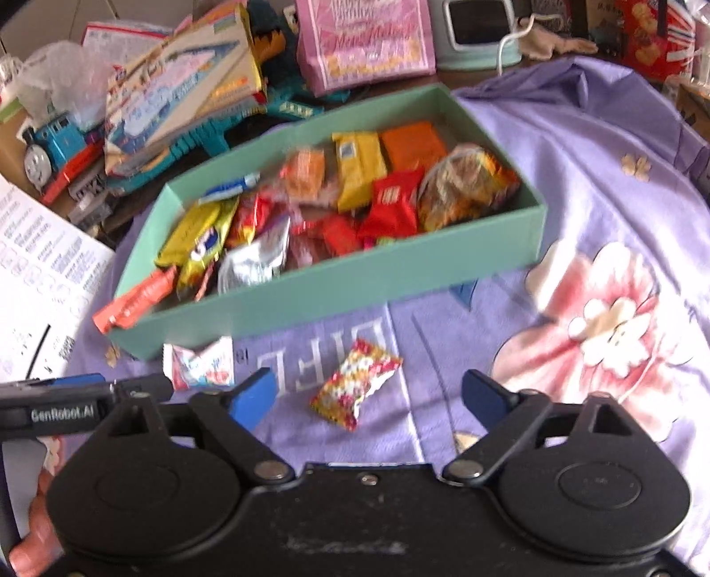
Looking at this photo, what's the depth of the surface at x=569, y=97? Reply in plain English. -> That's 13 inches.
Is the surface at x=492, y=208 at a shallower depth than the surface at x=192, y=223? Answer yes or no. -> yes
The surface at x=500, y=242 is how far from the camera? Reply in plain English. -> The depth is 8 inches.
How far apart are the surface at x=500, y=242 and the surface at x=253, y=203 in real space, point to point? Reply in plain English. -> ~10 inches
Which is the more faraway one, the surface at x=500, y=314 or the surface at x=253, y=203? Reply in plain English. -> The surface at x=253, y=203 lies farther out.
